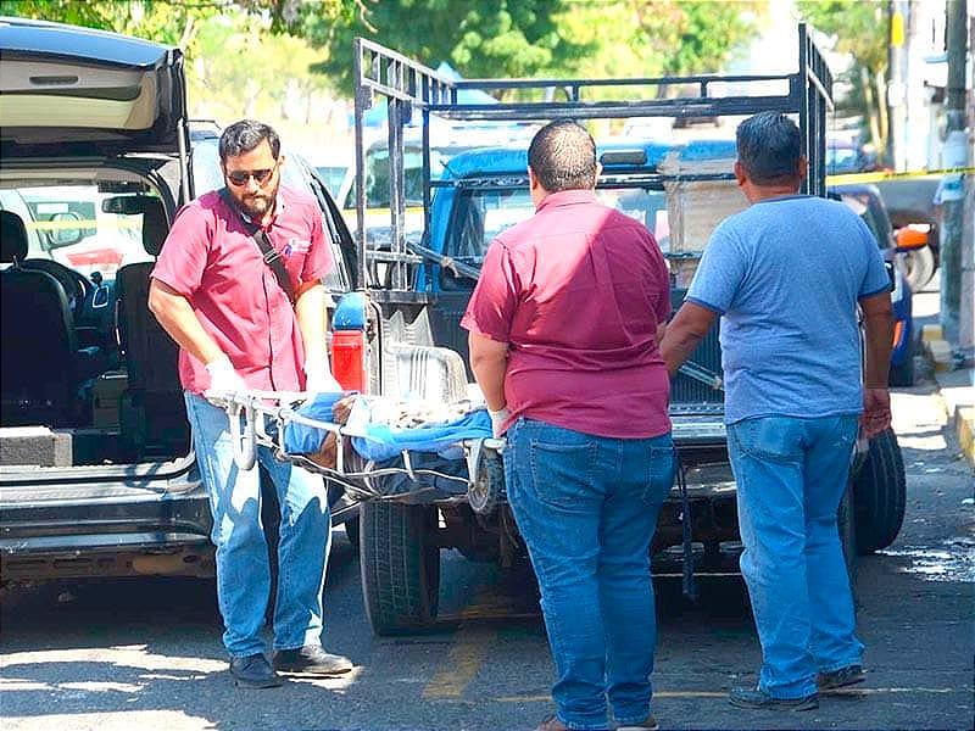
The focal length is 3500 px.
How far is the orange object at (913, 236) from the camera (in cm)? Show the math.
Endpoints: (894, 238), (928, 238)
Real size ≈ 39.4 cm
Size in pixels = 928 − 894 = 34 px
Depth = focal length × real size ÷ size in pixels = 3500 × 39.4 ÷ 34 = 4055.9 cm
